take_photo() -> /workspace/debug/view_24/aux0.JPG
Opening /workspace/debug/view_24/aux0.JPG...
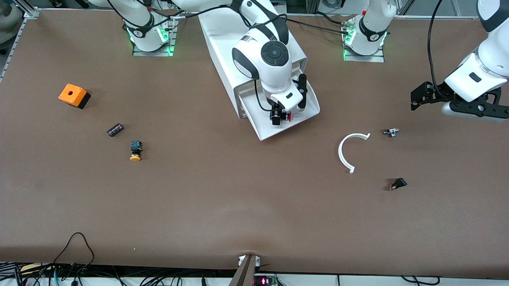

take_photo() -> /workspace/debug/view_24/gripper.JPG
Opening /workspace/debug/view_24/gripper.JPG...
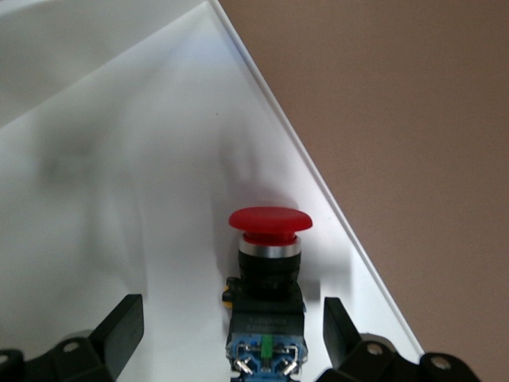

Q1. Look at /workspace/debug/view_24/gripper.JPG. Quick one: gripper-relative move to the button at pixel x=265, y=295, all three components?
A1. Go 15 millimetres right, 16 millimetres up and 24 millimetres back.

